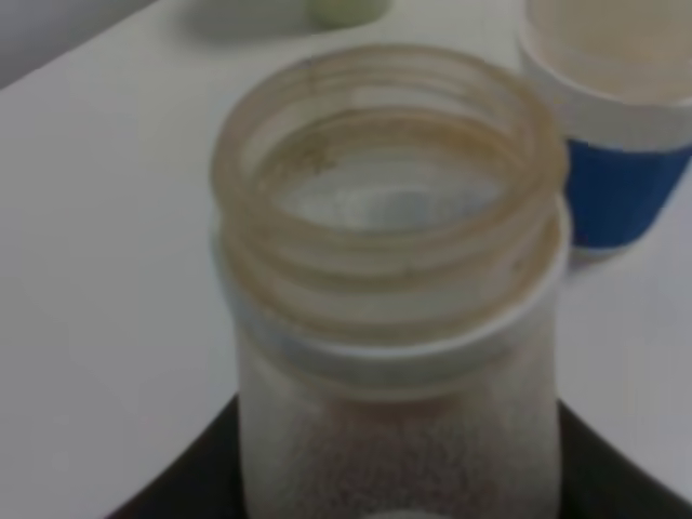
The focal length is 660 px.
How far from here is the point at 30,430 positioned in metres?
0.222

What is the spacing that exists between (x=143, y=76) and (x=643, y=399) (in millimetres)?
292

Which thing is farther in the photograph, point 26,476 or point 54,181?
point 54,181

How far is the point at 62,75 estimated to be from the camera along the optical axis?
14.61 inches

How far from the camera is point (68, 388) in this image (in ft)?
0.760

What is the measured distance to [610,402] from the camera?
8.77 inches

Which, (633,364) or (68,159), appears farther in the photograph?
(68,159)

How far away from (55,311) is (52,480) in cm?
7.0

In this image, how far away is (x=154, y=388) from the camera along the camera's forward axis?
0.231 metres

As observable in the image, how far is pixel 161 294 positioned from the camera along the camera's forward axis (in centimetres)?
26.0

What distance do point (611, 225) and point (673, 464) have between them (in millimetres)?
86

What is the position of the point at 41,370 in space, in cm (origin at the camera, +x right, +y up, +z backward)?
(-10.9, -4.1, -23.8)

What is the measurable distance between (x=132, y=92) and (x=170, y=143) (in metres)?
0.053

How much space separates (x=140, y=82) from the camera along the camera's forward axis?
0.358 metres

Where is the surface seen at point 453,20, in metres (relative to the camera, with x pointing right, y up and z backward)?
(0.061, 0.133, -0.374)

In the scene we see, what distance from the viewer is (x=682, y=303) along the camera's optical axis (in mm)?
248

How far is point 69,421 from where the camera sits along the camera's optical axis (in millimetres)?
223

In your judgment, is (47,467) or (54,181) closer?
(47,467)

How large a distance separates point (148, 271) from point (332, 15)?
0.197 m

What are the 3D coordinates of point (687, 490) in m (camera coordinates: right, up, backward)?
(0.105, -0.072, -0.203)

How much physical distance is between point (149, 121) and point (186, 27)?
0.091m
